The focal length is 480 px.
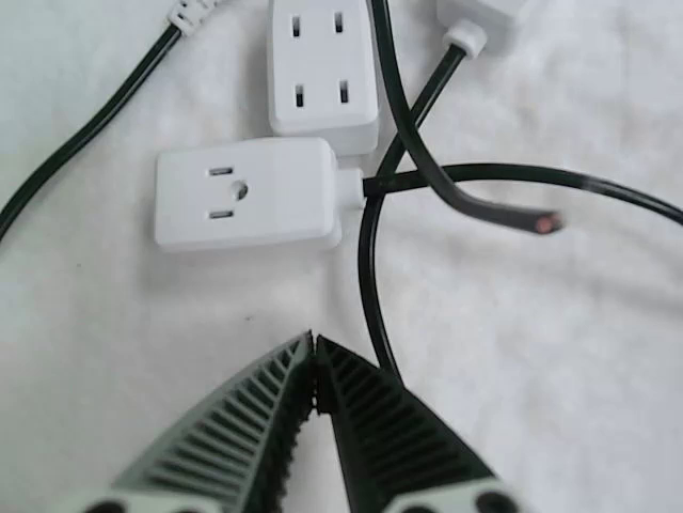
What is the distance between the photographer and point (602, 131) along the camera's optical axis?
0.539 feet

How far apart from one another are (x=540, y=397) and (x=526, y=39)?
0.12 m

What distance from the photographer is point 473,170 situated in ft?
0.51

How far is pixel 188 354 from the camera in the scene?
173mm

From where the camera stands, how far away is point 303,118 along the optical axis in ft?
0.51

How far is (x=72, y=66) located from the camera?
0.647ft

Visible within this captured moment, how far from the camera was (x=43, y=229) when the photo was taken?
0.19 metres

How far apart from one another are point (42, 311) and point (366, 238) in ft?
0.41

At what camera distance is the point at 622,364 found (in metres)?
0.15

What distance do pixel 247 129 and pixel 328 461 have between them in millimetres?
121

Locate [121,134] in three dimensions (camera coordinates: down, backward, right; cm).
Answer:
(-4.6, -18.8, -8.2)

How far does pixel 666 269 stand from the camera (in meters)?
0.15

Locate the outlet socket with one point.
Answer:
(247, 195)

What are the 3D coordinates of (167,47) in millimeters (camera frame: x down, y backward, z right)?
(-80, -190, -65)

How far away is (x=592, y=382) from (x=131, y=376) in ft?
0.51
